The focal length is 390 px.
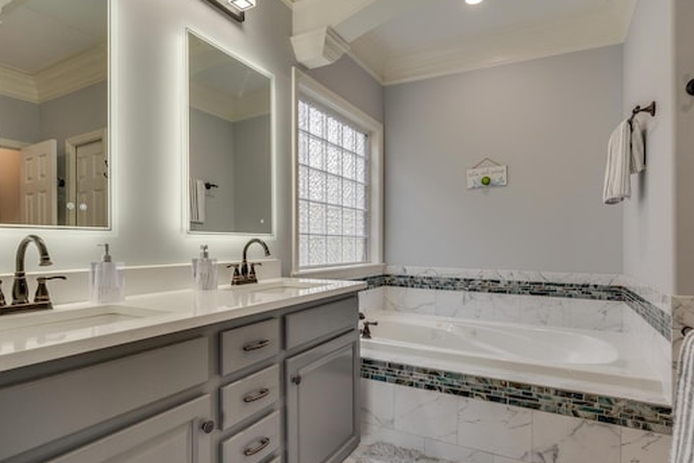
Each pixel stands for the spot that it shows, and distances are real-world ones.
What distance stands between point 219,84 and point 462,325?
2300mm

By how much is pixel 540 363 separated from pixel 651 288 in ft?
2.28

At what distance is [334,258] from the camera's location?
10.2ft

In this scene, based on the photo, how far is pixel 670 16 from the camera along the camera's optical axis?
1.74 m

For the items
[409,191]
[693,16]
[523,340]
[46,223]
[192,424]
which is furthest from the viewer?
[409,191]

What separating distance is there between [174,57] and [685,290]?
7.86 ft

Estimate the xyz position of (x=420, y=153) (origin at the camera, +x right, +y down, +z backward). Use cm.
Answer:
(64, -67, -343)

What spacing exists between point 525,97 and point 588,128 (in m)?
0.50

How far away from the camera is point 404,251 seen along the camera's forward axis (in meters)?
3.48

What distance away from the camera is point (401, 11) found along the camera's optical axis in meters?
2.34

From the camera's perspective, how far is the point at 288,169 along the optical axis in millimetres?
2403

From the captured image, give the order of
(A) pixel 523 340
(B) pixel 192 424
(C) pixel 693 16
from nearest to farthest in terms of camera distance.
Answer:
(B) pixel 192 424 < (C) pixel 693 16 < (A) pixel 523 340

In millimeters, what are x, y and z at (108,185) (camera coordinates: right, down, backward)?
(-881, -167, -1472)

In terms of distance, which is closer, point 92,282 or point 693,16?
point 92,282

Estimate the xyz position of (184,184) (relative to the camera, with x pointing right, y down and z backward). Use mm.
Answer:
(-716, -205, -1750)

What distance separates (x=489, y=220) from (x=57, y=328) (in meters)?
2.84

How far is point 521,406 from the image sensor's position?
6.09 feet

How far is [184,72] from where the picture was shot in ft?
5.80

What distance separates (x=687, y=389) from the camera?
2.45ft

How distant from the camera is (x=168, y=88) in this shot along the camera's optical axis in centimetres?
171

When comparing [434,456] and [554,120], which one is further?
[554,120]

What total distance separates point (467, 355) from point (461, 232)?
1.35m

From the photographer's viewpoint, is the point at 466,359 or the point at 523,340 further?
the point at 523,340
